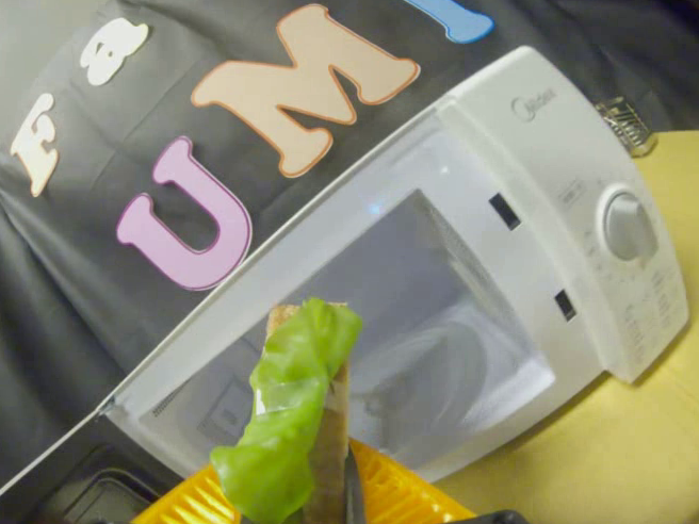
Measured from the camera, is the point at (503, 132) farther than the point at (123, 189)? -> no
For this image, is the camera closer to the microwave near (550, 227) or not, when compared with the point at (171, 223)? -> yes
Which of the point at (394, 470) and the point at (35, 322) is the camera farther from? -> the point at (35, 322)
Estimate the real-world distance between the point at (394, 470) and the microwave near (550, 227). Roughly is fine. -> 6 inches
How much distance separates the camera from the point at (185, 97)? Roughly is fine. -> 22 inches
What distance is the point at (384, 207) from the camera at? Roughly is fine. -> 7 inches
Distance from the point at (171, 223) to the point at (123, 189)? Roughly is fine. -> 6 inches
